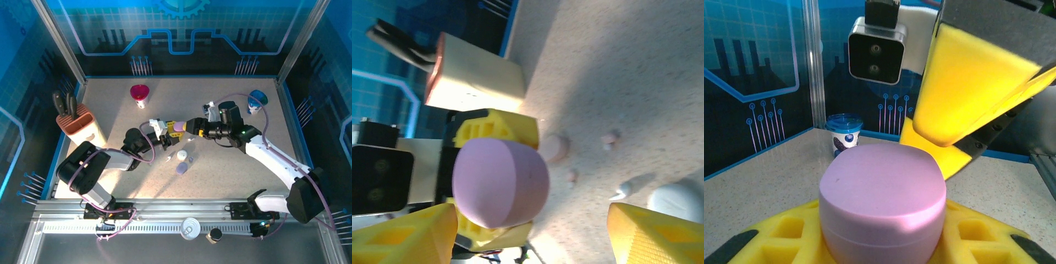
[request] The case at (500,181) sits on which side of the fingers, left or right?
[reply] left
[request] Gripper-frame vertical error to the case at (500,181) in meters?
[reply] 0.013 up
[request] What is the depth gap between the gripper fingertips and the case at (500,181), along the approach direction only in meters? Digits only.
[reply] 0.006
